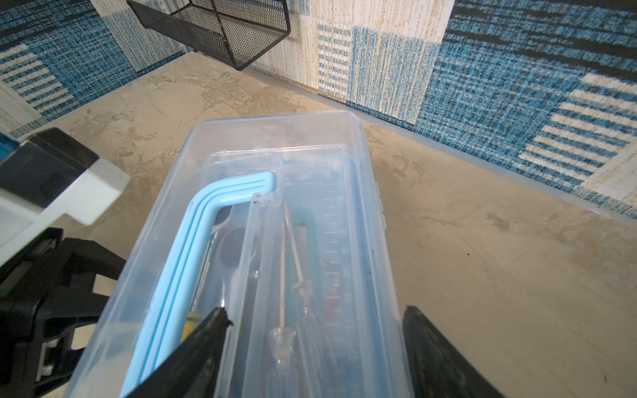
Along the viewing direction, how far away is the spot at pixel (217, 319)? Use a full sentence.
The range from the camera to the spot at pixel (217, 319) is 8.7 centimeters.
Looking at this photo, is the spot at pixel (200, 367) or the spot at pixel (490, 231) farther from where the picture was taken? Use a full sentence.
Looking at the spot at pixel (200, 367) and the spot at pixel (490, 231), the one further back is the spot at pixel (490, 231).
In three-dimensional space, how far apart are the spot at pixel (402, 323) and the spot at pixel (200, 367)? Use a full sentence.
The spot at pixel (402, 323) and the spot at pixel (200, 367) sit about 8.1 centimeters from each other.
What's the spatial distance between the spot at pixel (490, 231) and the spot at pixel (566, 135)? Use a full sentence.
The segment joining the spot at pixel (490, 231) and the spot at pixel (566, 135) has a length of 14.1 centimeters.
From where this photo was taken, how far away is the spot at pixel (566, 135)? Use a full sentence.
The z-distance from the camera to the spot at pixel (566, 135) is 25.6 centimeters.
